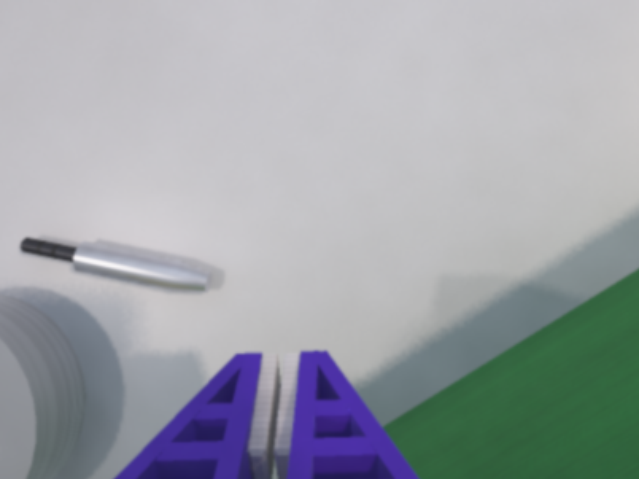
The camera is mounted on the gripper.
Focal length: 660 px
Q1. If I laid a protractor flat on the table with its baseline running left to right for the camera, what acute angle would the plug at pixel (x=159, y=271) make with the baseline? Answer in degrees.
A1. 11

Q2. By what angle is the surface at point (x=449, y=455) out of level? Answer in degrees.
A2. 90

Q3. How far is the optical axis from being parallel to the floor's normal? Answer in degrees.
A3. 8

